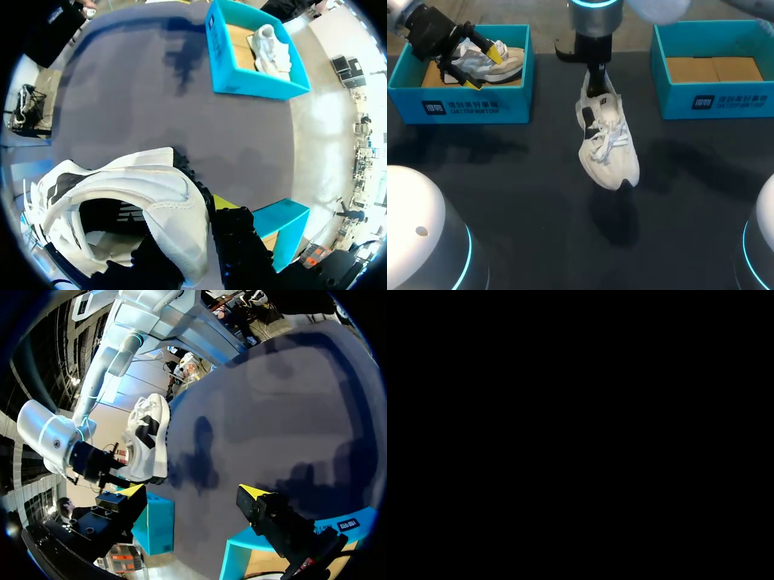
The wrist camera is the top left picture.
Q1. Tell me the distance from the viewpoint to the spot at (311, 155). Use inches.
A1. 17.2

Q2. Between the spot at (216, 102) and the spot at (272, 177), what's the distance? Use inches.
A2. 12.9

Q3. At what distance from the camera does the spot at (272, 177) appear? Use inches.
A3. 15.5

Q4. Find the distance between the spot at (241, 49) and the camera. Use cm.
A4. 36.6

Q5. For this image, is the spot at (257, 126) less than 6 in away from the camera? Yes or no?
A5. no

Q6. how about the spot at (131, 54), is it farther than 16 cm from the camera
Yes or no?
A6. yes

